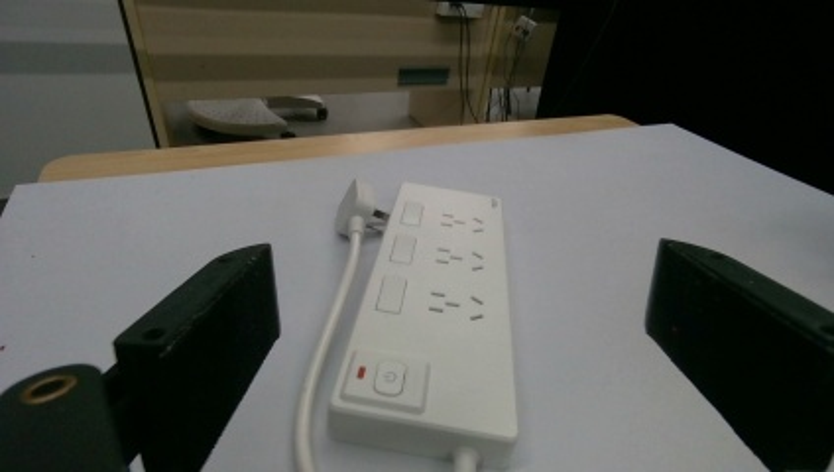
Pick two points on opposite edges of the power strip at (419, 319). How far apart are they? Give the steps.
Real span ≈ 8.3 cm
Opposite edges: (362, 305), (511, 342)
Span in the image = √((511 - 362)² + (342 - 305)²) = 154 px
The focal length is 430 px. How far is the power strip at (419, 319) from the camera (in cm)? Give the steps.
Depth = focal length · real span / span in the image = 430 · 8.3 / 154 = 23.2 cm
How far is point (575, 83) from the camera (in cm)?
140.6
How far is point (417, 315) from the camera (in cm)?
23.6
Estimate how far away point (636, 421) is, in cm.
22.5
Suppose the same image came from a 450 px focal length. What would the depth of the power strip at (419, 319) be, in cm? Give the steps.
Depth = focal length · real span / span in the image = 450 · 8.3 / 154 = 24.3 cm
